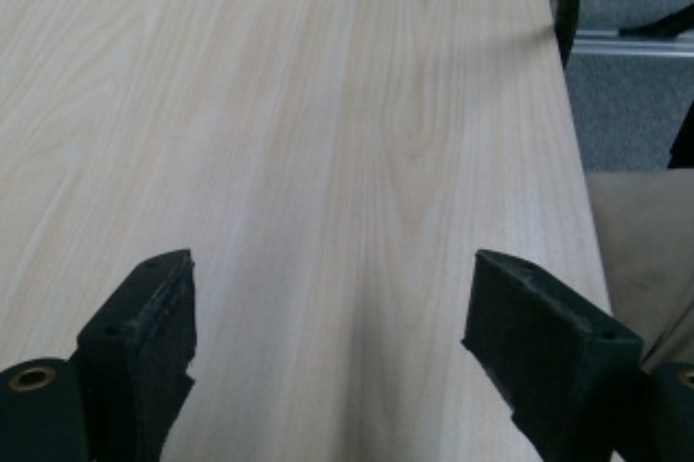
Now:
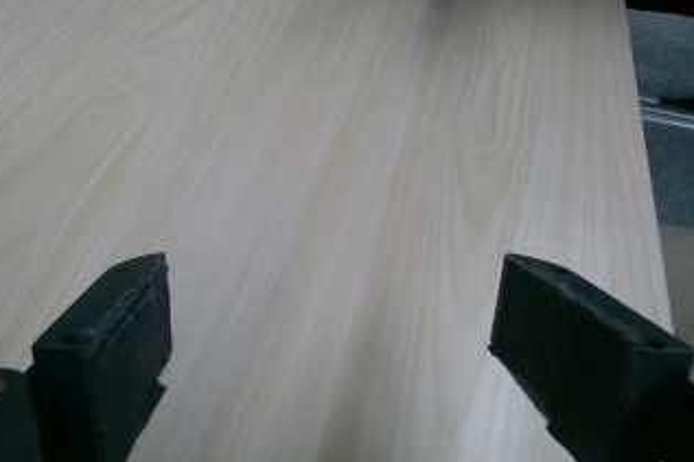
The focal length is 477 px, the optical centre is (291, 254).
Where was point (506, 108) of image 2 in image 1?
[432, 97]
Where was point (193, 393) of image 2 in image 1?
hidden
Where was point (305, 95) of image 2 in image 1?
[232, 116]
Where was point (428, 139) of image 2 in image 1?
[357, 142]
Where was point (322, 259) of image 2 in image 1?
[264, 286]
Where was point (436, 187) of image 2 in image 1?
[369, 192]
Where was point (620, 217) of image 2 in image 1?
[552, 194]
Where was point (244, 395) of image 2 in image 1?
[201, 438]
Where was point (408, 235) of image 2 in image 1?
[345, 247]
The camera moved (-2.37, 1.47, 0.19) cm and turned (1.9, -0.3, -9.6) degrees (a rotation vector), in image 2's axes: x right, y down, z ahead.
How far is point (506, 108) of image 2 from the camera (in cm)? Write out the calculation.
In image 1: (432, 97)
Lens distortion: small
Without the rotation = (432, 97) rotated by (-1.9, 0.3, 9.6) degrees = (456, 140)
Disparity in x = 456 - 506 = -50 px
Pixels from centre = 456 - 291 = 165 px
Depth = (focal length × move right - pixels from centre × move ahead) / disparity = (477 × (-2.37) - 165 × 0.19) / (-50) = (-1130.49 - 31.35) / (-50) = -1161.84 / (-50) = 23.2 cm
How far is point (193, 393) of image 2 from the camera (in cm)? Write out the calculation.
In image 1: hidden, so can't triangulate
Depth ≈ 15.2 cm
